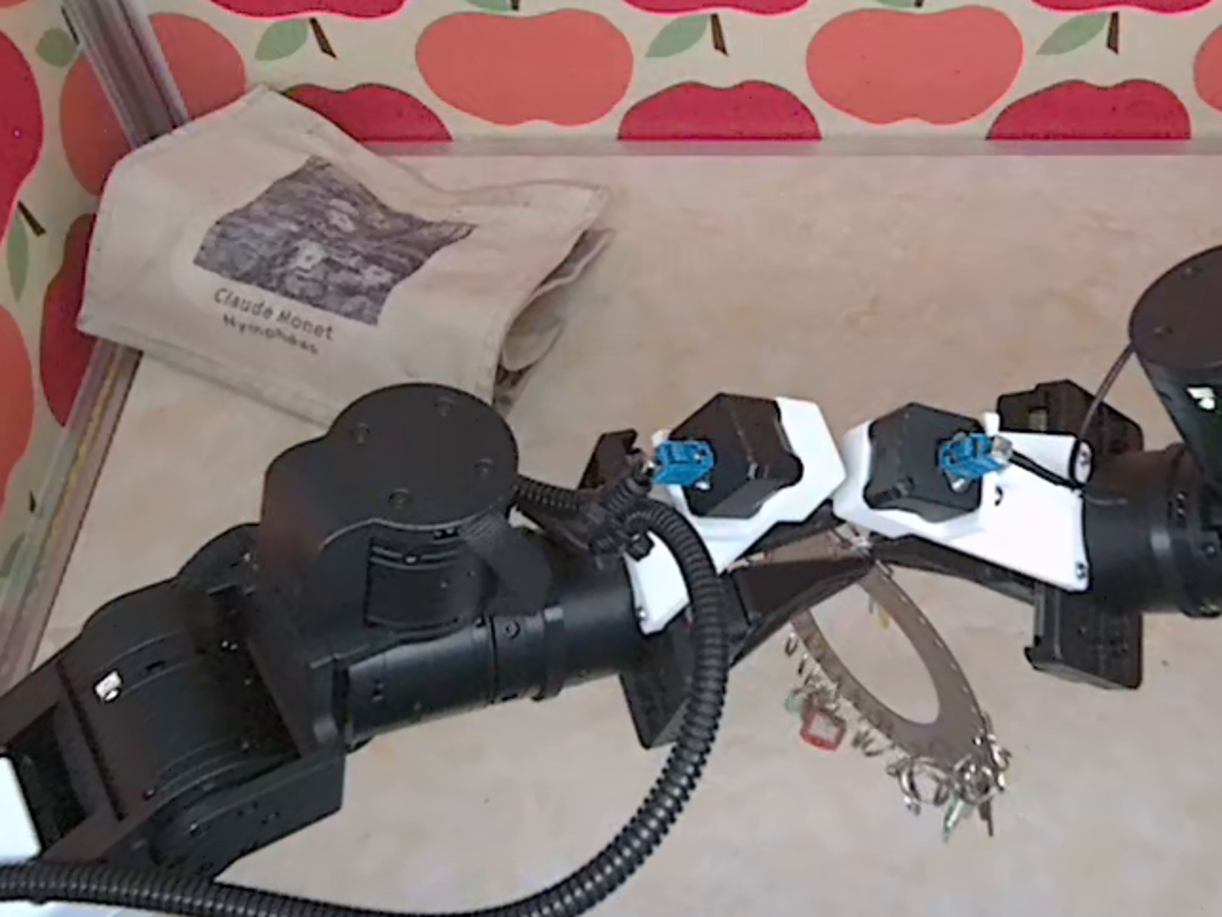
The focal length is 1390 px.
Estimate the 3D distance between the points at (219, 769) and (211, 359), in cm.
74.3
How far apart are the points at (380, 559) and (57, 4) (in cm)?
90.4
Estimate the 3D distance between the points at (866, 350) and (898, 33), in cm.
28.0
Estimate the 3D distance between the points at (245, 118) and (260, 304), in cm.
24.6
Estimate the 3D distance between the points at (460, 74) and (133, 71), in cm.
27.5
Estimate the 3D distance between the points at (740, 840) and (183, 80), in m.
0.819
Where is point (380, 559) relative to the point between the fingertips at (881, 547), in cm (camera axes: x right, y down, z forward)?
-15.9, -2.9, -16.6
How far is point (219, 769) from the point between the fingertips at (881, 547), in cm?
26.7
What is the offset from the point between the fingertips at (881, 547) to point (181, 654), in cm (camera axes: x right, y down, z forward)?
-22.5, 0.4, -14.5
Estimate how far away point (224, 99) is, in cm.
120.1
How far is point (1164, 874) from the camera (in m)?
0.844
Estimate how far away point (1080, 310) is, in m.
1.128
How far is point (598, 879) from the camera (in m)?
0.355
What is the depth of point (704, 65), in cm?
120.8
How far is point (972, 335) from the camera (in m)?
1.110
